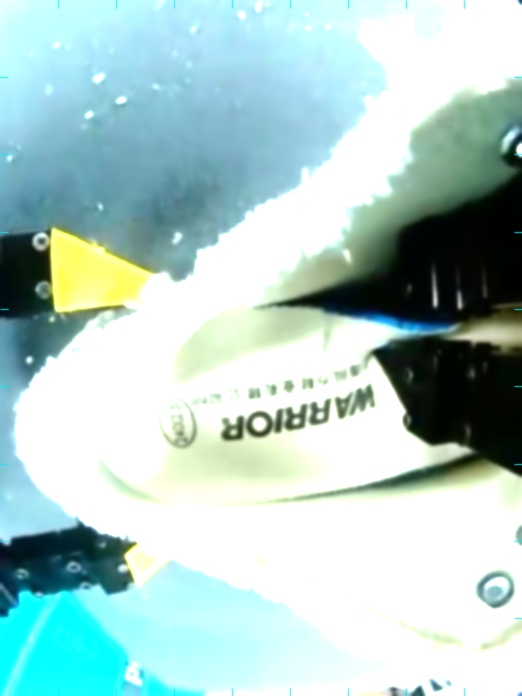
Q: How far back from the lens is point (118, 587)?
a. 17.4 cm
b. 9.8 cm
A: b. 9.8 cm
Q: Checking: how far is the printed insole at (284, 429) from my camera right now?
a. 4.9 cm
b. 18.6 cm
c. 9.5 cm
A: c. 9.5 cm
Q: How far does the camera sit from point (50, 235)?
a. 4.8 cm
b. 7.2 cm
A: b. 7.2 cm
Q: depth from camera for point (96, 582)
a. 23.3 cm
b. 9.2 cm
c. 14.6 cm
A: b. 9.2 cm
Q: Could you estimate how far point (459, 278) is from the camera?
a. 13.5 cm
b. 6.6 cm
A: b. 6.6 cm
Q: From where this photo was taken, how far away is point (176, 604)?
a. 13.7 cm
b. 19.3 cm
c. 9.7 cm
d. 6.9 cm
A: a. 13.7 cm
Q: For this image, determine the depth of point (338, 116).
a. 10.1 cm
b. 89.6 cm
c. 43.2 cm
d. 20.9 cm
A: a. 10.1 cm
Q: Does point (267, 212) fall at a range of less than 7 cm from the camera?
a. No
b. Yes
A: a. No
